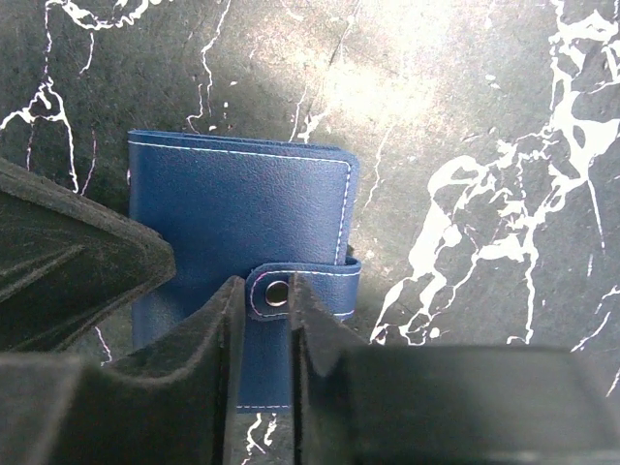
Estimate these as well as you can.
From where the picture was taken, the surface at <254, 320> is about 15.0cm away.
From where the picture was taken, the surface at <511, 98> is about 15.6cm away.
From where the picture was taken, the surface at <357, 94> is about 14.9cm away.
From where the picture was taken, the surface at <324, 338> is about 8.7cm away.
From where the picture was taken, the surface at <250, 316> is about 14.8cm away.
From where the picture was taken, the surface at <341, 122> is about 15.1cm away.
